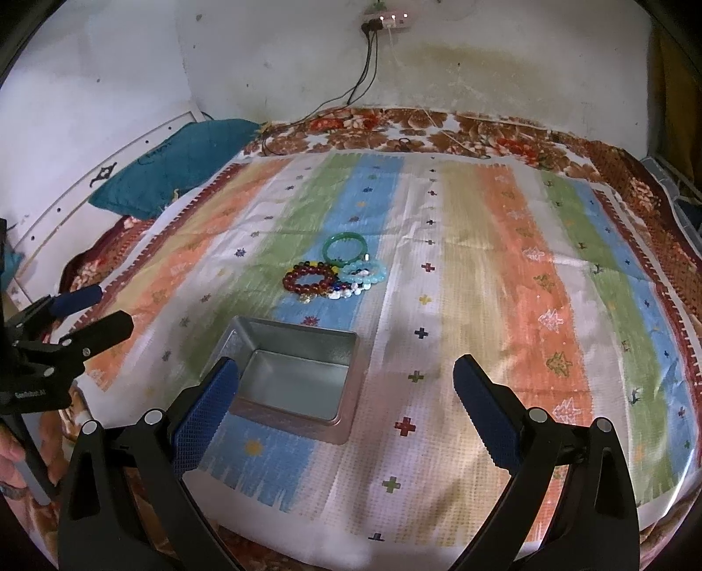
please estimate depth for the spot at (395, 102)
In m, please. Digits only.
0.832
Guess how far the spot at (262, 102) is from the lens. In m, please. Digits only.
0.938
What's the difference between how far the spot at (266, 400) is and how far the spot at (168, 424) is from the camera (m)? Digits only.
0.208
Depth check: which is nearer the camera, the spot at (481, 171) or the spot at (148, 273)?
spot at (148, 273)
